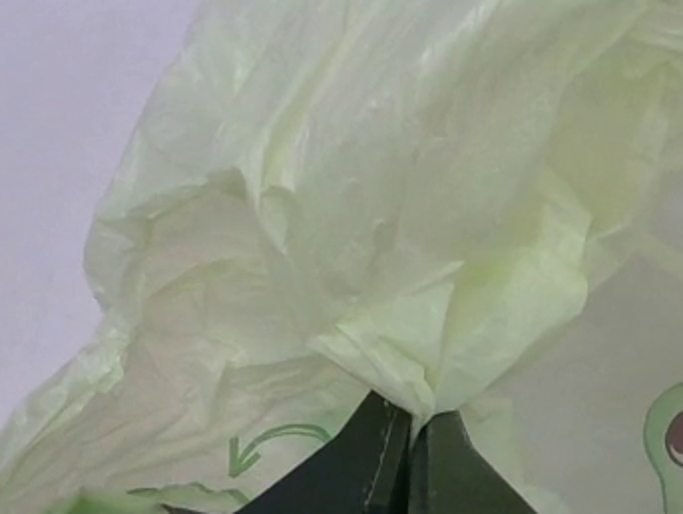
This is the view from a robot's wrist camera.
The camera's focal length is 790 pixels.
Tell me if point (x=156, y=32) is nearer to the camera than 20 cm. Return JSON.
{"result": false}
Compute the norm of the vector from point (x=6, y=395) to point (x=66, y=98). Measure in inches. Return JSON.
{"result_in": 4.9}
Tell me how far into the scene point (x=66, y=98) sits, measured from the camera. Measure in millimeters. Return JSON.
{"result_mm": 351}
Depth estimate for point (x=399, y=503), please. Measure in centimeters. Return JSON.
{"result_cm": 9.1}
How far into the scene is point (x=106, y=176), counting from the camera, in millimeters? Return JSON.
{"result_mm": 339}
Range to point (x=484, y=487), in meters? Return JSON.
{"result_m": 0.088}
